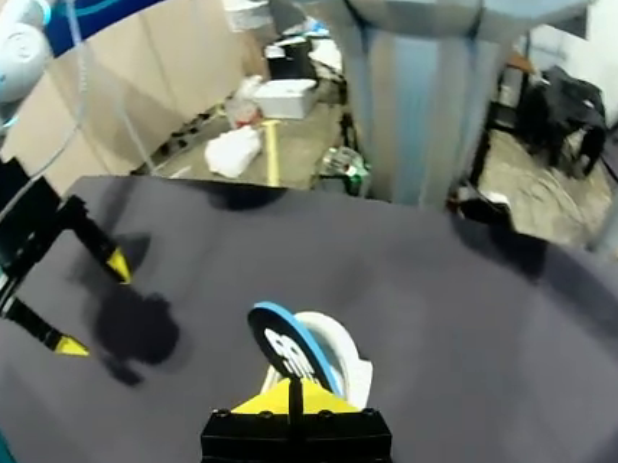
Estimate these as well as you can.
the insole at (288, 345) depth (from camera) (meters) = 0.187
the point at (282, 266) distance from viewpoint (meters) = 0.398
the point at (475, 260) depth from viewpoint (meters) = 0.361
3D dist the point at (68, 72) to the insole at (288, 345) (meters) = 2.134
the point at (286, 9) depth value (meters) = 1.923
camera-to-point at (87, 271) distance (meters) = 0.451
